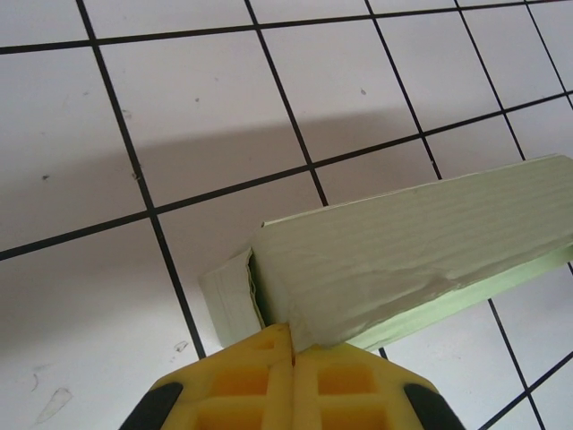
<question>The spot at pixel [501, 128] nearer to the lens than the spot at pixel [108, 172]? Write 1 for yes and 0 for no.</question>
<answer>0</answer>
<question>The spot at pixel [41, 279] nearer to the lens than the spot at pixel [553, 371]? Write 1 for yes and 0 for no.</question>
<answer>1</answer>
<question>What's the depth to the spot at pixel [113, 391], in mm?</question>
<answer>About 164 mm.</answer>
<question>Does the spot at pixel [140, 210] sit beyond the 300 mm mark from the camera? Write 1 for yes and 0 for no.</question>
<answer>0</answer>
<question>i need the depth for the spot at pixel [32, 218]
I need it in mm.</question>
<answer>Around 167 mm.</answer>
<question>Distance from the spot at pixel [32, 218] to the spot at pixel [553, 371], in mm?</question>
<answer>roughly 356 mm</answer>
